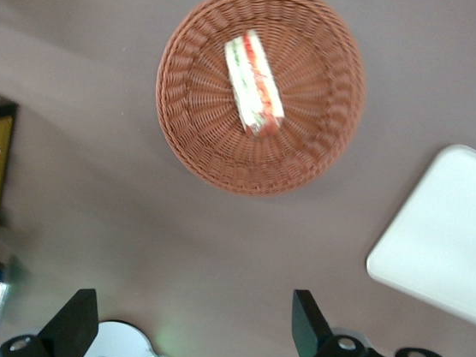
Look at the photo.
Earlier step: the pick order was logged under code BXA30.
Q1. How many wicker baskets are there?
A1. One wicker basket.

Q2. How wide is the sandwich at (254, 83) from the gripper's point of view?
A2. Roughly 2.1 inches

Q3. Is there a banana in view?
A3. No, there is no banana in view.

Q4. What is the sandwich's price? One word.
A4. Unknown

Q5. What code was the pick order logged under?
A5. The pick order was logged under code BXA30.

Q6. Tell me the distance between the camera and the basket at (194, 122).
A6. Roughly 20.9 inches

